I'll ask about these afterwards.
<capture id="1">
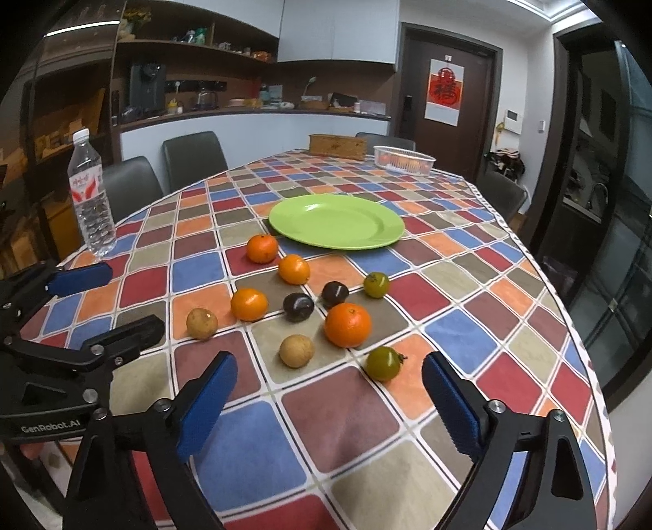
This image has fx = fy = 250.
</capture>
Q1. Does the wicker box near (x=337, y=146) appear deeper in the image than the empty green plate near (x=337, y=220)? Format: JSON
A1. {"value": true}

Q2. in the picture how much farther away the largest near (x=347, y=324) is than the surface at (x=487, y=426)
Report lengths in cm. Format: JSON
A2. {"value_cm": 13.9}

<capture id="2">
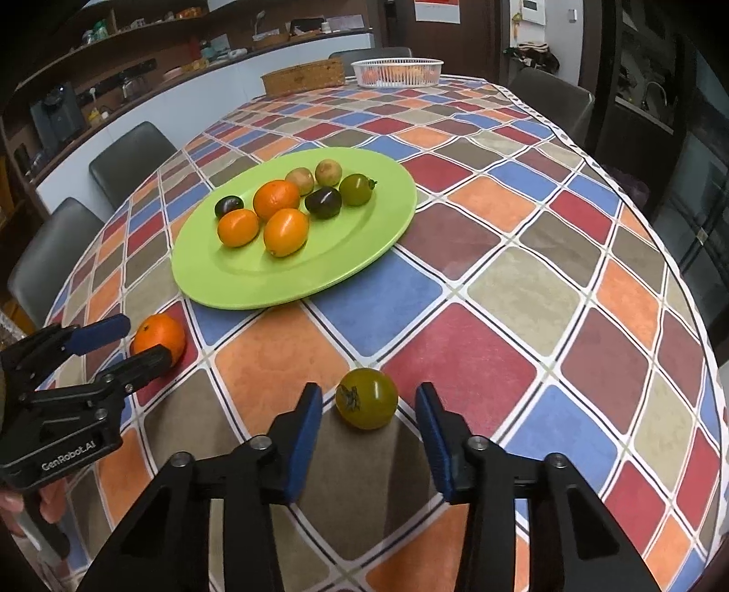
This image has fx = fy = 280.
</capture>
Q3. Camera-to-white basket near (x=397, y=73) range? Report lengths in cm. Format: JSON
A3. {"value_cm": 53.4}

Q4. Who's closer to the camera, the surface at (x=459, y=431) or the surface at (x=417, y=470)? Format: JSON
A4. {"value": "surface at (x=459, y=431)"}

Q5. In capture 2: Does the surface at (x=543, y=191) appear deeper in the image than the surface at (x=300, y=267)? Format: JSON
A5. {"value": true}

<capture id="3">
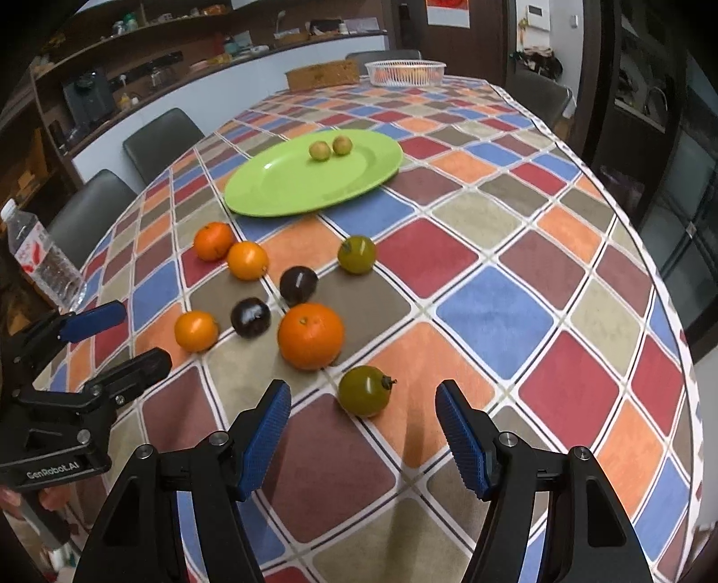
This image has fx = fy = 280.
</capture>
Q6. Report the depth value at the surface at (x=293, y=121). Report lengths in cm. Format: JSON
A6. {"value_cm": 48.5}

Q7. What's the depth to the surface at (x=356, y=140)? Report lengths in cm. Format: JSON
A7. {"value_cm": 32.8}

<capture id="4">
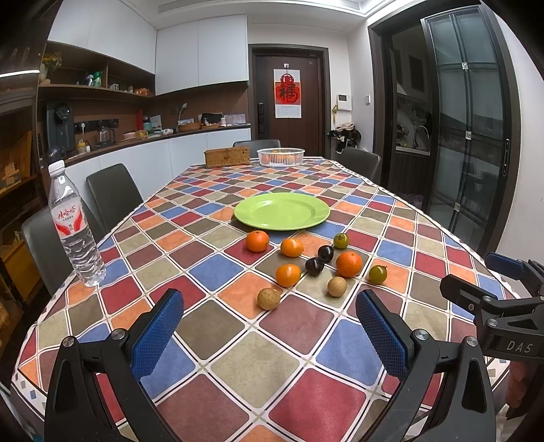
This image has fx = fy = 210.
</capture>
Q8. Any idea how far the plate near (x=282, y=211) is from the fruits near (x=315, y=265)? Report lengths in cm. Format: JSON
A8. {"value_cm": 23.5}

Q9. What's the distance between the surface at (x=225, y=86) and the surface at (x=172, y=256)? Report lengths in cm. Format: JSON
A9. {"value_cm": 216.6}

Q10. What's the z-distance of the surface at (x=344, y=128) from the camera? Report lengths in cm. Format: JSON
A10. {"value_cm": 209.3}

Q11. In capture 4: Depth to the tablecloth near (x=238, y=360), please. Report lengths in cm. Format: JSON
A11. {"value_cm": 18.1}

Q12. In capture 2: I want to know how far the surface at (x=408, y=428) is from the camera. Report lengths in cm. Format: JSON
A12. {"value_cm": 12.8}

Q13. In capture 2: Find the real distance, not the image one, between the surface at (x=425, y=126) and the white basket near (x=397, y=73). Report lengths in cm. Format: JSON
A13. {"value_cm": 39.9}

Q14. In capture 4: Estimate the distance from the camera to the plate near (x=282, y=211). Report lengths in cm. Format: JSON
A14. {"value_cm": 50.2}

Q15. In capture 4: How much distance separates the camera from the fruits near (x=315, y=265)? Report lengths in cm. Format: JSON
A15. {"value_cm": 29.0}

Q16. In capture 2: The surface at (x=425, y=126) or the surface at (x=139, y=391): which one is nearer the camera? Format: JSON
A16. {"value": "surface at (x=139, y=391)"}

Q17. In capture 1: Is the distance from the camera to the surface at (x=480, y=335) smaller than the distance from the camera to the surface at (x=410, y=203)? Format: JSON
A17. {"value": true}

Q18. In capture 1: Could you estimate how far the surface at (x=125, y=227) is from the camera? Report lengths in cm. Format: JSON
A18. {"value_cm": 38.7}

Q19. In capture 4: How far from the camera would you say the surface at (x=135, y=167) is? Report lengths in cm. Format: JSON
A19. {"value_cm": 128.4}

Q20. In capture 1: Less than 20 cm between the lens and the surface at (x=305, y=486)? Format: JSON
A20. {"value": true}

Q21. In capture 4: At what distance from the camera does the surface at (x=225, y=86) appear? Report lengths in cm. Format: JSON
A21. {"value_cm": 179.9}

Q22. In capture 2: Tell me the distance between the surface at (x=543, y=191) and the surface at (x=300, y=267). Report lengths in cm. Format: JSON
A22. {"value_cm": 25.6}

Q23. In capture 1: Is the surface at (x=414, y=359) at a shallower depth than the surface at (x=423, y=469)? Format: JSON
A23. {"value": false}

